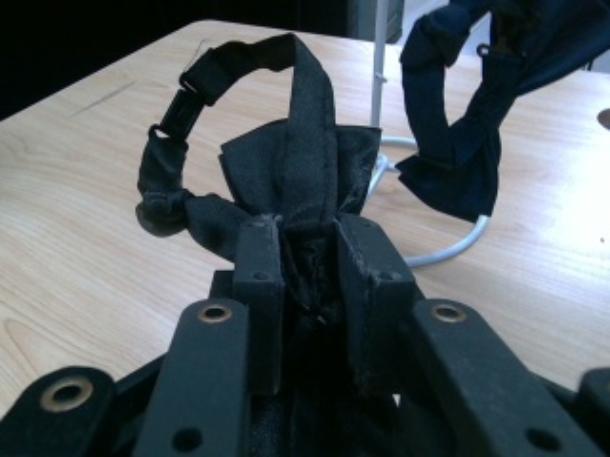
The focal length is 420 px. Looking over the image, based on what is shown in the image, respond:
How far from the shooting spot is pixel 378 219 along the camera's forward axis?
0.281 m

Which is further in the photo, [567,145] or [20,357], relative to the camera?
[567,145]

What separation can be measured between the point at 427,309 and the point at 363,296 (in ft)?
0.038

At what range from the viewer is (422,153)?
19.6 cm

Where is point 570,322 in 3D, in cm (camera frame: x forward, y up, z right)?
(22.3, -4.9, 13.6)

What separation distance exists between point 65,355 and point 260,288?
201 mm

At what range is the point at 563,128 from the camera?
1.137 ft

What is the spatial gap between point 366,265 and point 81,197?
310mm

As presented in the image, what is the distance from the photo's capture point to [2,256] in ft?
0.912

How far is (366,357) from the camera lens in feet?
0.264

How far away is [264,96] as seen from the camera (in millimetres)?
418

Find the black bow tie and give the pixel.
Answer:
(290,179)

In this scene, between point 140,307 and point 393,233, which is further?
point 393,233

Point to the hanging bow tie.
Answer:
(488, 105)

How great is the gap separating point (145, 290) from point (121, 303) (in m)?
0.016

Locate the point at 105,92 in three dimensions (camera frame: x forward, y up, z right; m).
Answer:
(0.462, 0.158, -0.231)

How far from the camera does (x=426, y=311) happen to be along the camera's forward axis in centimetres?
7.4

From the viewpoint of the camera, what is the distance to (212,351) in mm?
61

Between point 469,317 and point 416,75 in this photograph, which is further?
point 416,75
